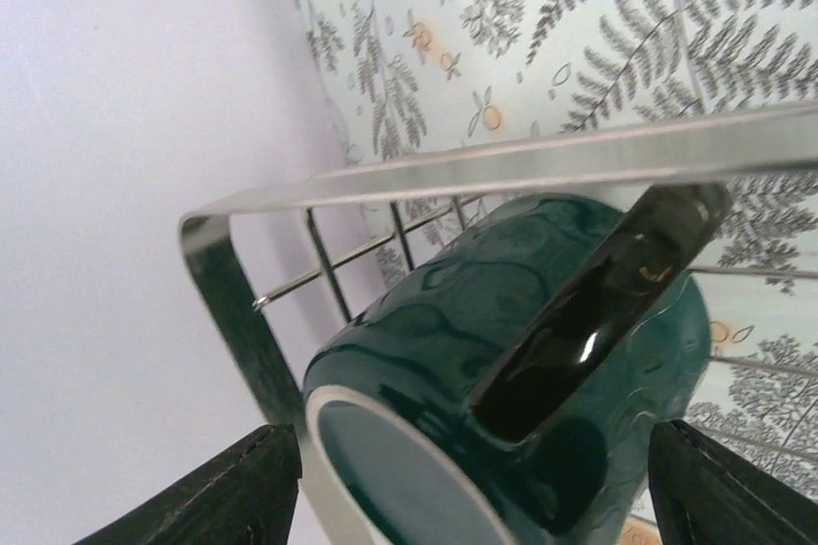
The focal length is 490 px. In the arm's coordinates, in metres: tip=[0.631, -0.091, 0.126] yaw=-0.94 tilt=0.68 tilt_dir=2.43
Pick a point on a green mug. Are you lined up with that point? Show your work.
Green mug: pixel (491, 391)
Where the gripper would land, going straight down: (471, 448)
Error right in the picture ≈ 0.003 m
Error up in the picture ≈ 0.015 m
Picture right, in the arm's axes = (cos(yaw), sin(yaw)) = (cos(-0.94), sin(-0.94)) = (0.590, -0.808)
Picture up, in the arm's axes = (-sin(yaw), cos(yaw)) = (0.808, 0.590)
Move = error right * picture right + error up * picture up = 0.003 * (0.590, -0.808) + 0.015 * (0.808, 0.590) = (0.014, 0.006) m
New position = tip + move = (0.631, -0.091) + (0.014, 0.006) = (0.645, -0.085) m
Length of the move = sqrt(0.014^2 + 0.006^2) = 0.015 m
Lined up (within 0.02 m)? 0.015 < 0.02, so yes
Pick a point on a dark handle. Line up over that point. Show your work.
Dark handle: pixel (662, 233)
Where the gripper would land, going straight down: (471, 448)
Error right in the picture ≈ 0.015 m
Error up in the picture ≈ 0.035 m
Picture right, in the arm's axes = (cos(yaw), sin(yaw)) = (cos(-0.94), sin(-0.94)) = (0.590, -0.808)
Picture up, in the arm's axes = (-sin(yaw), cos(yaw)) = (0.808, 0.590)
Move = error right * picture right + error up * picture up = 0.015 * (0.590, -0.808) + 0.035 * (0.808, 0.590) = (0.037, 0.009) m
New position = tip + move = (0.631, -0.091) + (0.037, 0.009) = (0.668, -0.082) m
Length of the move = sqrt(0.037^2 + 0.009^2) = 0.038 m
Lined up to begin with (within 0.02 m)? 0.038 >= 0.02, so no
